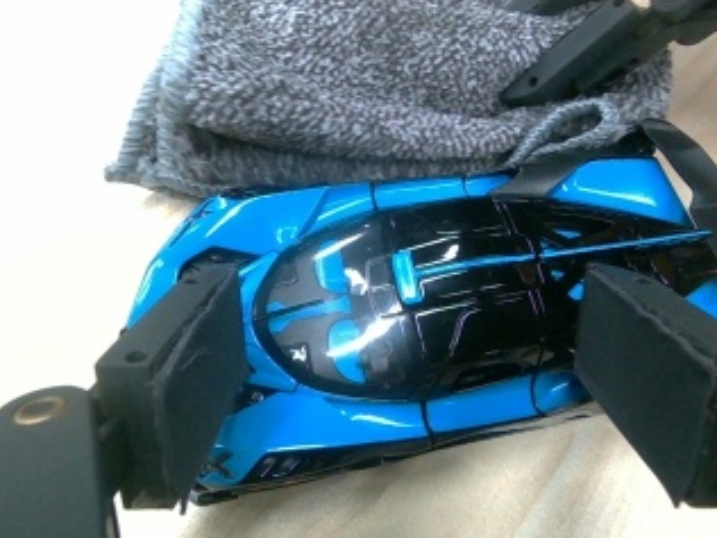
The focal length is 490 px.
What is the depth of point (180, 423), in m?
0.065
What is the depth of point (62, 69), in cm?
16.0
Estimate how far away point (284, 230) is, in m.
0.116
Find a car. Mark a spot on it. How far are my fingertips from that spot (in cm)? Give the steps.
Where the fingertips would meet: at (405, 298), depth ≈ 11.4 cm
Car: at (411, 275), depth ≈ 10.1 cm
Ahead = object depth - fingertip depth = 10.1 - 11.4 = -1.3 cm
Right of the fingertips ≈ 0.0 cm
Down from the fingertips ≈ -0.5 cm
Distance = sqrt(ahead^2 + right^2 + down^2) = sqrt((-1.3)^2 + 0.0^2 + (-0.5)^2) = 1.4 cm
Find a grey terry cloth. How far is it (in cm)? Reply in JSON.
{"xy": [311, 89], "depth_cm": 12.0}
